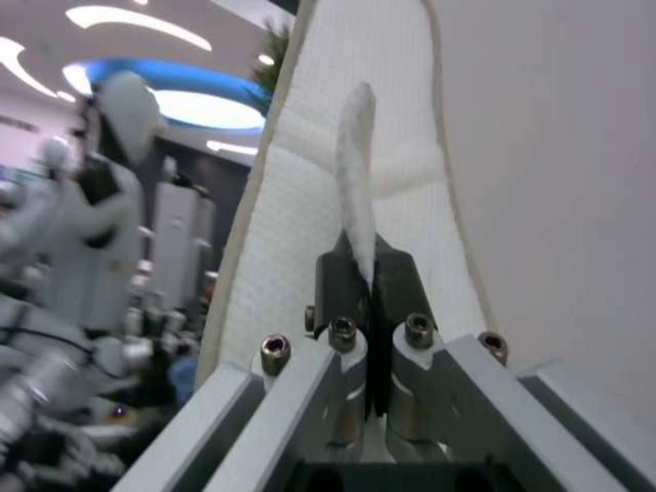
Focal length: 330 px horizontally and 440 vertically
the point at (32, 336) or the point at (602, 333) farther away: The point at (32, 336)
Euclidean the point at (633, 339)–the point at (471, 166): 338mm
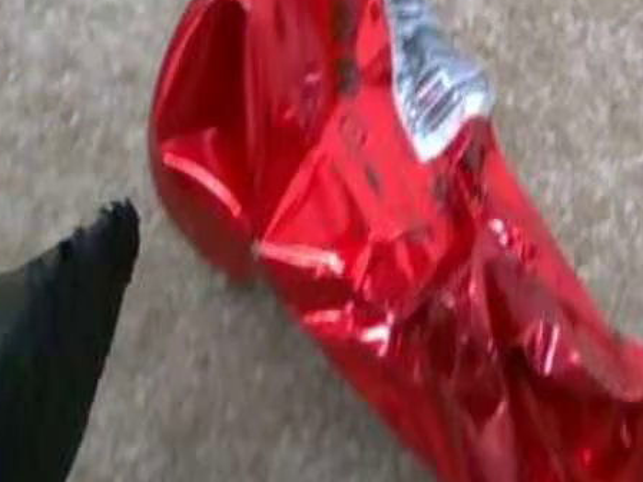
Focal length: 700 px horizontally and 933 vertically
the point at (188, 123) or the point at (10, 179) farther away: The point at (10, 179)
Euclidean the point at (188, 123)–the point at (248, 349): 46mm
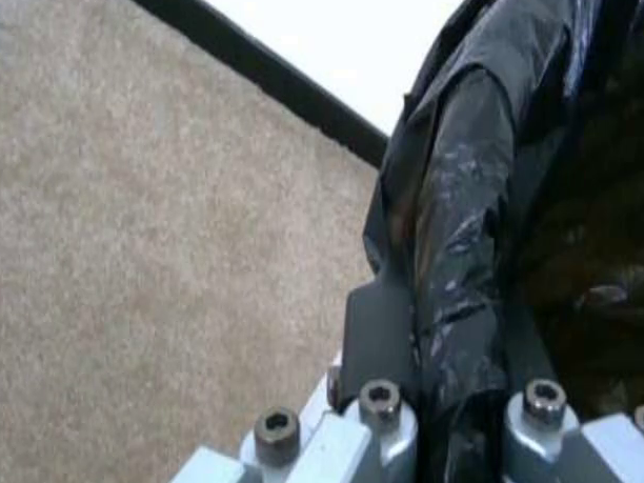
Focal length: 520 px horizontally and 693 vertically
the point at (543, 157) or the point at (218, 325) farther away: The point at (218, 325)
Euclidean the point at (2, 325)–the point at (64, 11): 313mm
